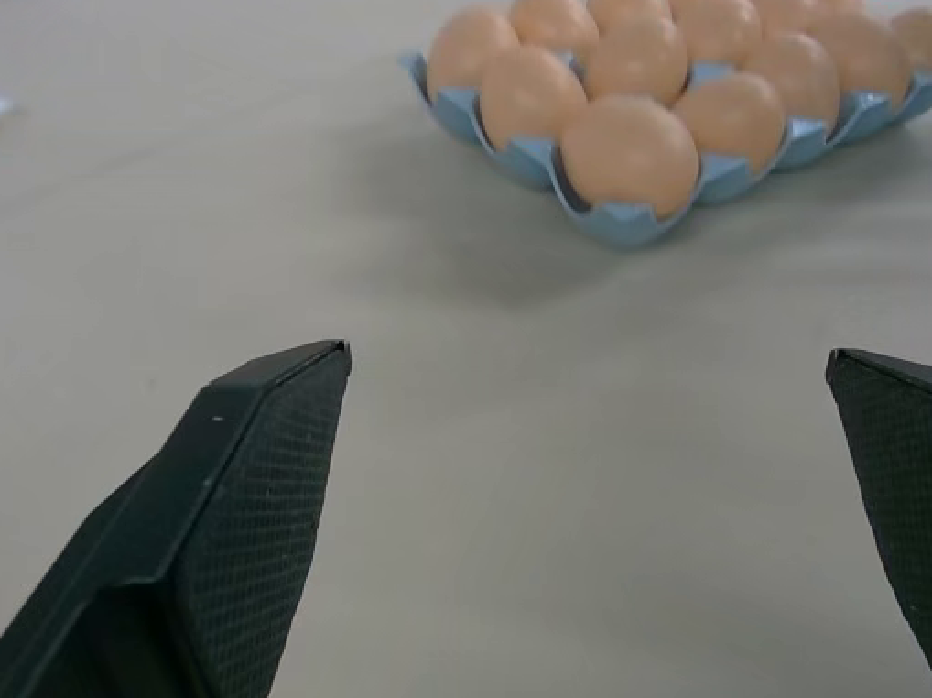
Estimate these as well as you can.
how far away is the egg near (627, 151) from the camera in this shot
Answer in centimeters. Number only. 23.4
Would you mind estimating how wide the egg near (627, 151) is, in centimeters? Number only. 4.7
